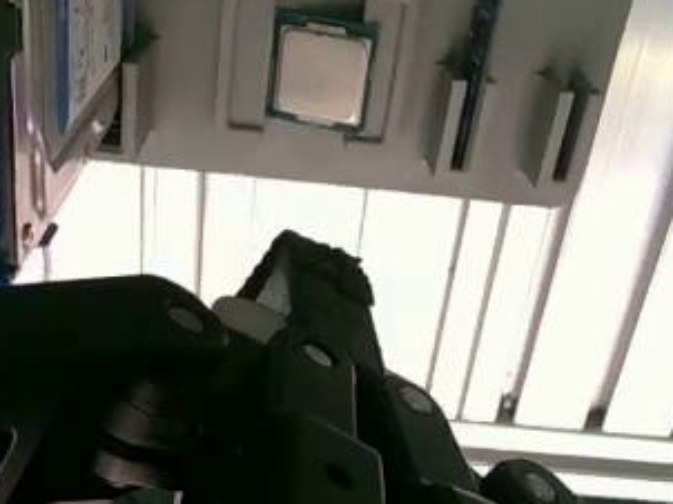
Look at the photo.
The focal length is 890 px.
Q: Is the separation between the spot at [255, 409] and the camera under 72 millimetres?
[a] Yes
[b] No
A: b
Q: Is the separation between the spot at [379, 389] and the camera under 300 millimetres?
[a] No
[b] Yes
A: b
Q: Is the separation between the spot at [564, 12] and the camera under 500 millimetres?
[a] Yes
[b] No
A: a
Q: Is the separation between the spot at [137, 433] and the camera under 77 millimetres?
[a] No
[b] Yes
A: a
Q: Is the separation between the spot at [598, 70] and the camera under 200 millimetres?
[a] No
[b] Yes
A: a
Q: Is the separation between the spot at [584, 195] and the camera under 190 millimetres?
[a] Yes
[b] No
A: b
